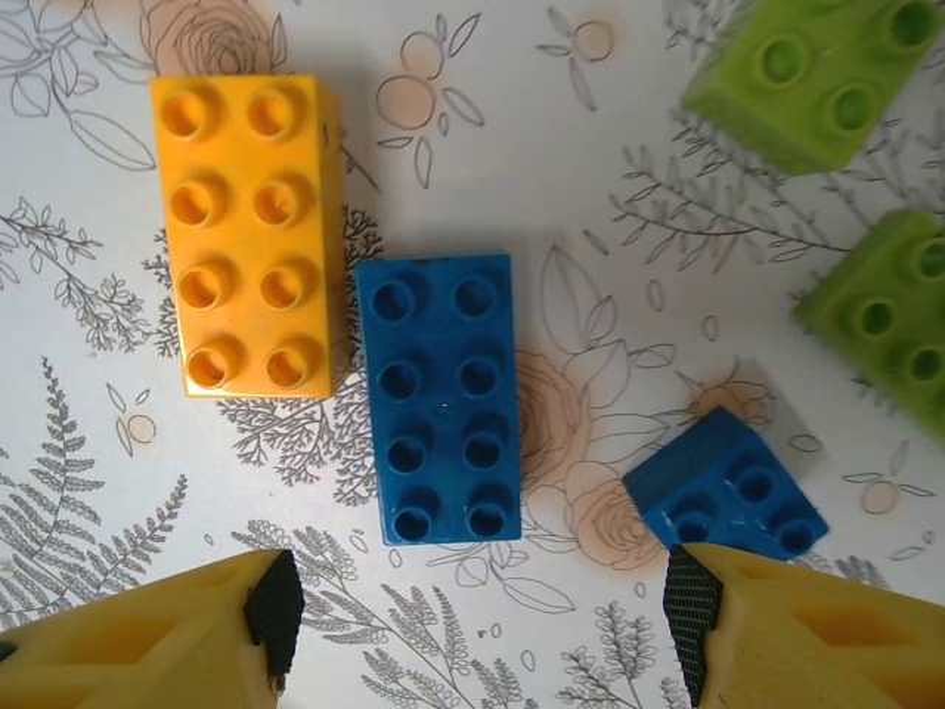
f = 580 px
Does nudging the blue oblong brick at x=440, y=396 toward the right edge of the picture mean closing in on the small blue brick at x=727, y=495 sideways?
Yes.

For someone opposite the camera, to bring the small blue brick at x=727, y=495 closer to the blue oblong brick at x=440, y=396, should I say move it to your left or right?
Right.

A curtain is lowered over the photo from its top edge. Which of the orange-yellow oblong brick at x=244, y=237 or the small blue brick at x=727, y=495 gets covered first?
The orange-yellow oblong brick.

